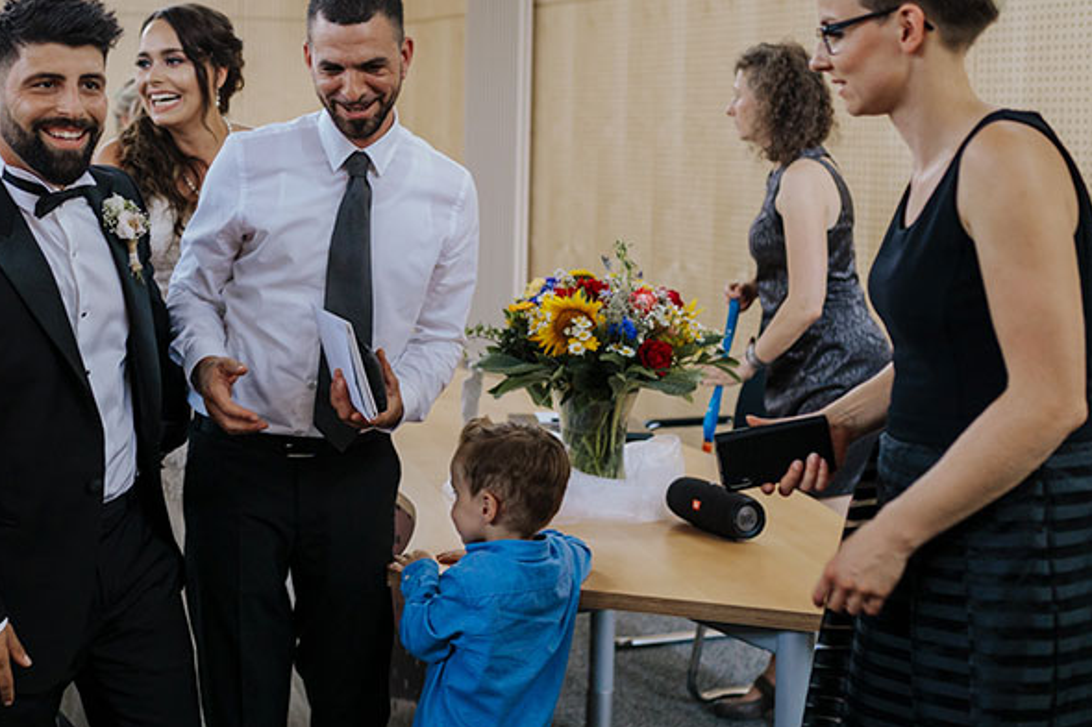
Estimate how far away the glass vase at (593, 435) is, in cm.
333.4
